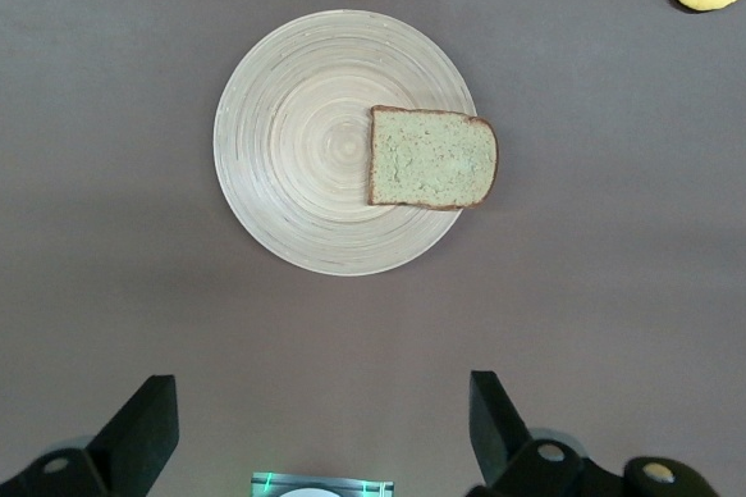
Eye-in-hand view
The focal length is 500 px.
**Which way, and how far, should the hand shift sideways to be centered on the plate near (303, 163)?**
Left 2.1 in

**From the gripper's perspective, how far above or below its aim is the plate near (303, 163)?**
Up 2.4 in

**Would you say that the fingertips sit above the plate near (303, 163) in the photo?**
No

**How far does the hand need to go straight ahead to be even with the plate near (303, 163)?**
17.4 in

